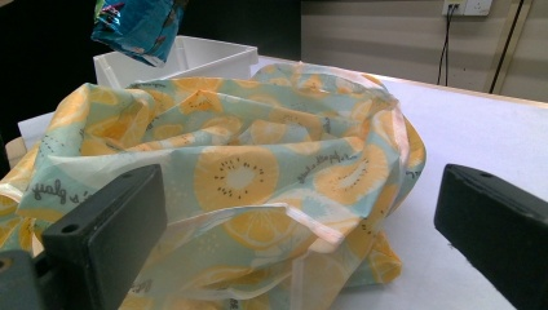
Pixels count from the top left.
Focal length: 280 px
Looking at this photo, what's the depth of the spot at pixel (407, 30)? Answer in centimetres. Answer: About 138.4 cm.
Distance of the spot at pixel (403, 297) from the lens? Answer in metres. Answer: About 0.190 m.
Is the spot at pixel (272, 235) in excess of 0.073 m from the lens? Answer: Yes.
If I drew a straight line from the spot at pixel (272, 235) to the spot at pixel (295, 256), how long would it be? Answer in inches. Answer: About 0.8 in.
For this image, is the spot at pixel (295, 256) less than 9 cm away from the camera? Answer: No.
